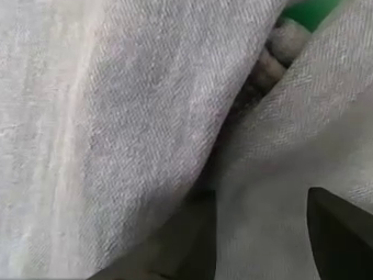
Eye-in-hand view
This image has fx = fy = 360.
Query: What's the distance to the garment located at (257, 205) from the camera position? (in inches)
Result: I'd say 4 inches.
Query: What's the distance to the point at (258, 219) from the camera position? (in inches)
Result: I'd say 4 inches.
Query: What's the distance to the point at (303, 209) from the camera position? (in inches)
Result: I'd say 4 inches.
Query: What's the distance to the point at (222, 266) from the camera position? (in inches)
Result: I'd say 5 inches.
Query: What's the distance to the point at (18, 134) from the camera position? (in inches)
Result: I'd say 5 inches.
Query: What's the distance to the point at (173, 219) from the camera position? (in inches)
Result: I'd say 3 inches.
